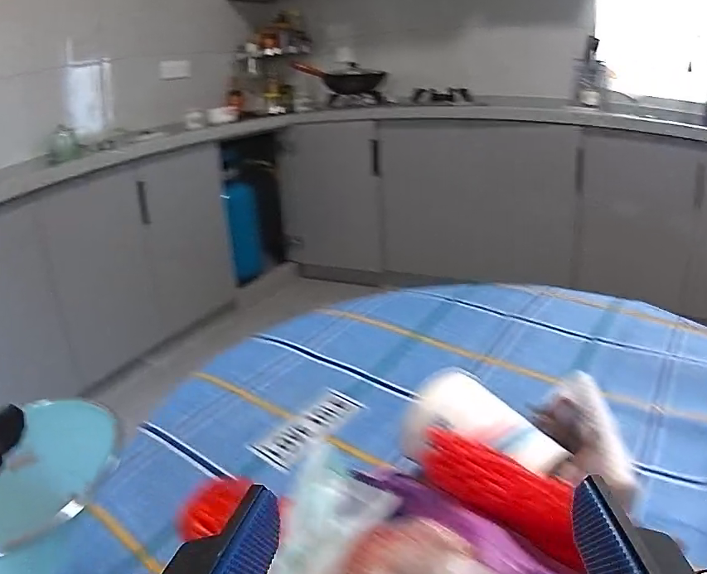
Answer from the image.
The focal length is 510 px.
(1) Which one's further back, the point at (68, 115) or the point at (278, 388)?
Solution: point at (68, 115)
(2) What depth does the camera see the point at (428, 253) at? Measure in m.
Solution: 2.15
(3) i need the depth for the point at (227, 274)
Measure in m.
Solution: 2.09
